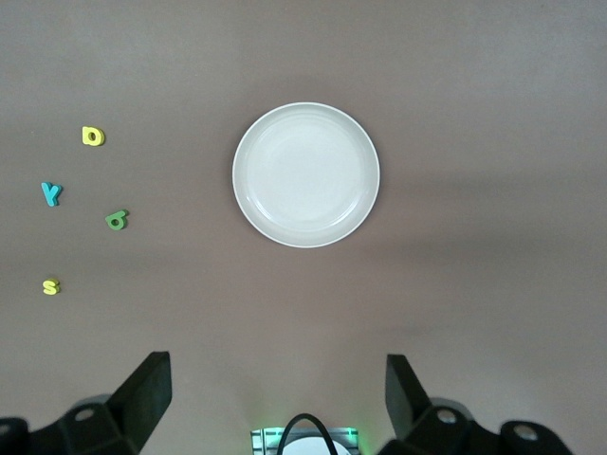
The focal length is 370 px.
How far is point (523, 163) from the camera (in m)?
0.510
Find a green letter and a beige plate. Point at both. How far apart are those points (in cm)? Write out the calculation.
Green letter: pixel (117, 221), depth ≈ 54.2 cm
Beige plate: pixel (305, 174), depth ≈ 51.3 cm
Offset in the image plane ≈ 28.7 cm
Depth offset = 54.2 − 51.3 = 2.9 cm
Total distance = √(offset in the image plane² + depth offset²) = √(28.7² + 2.9²) = 28.8 cm
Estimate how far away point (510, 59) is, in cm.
46.8
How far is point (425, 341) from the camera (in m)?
0.605
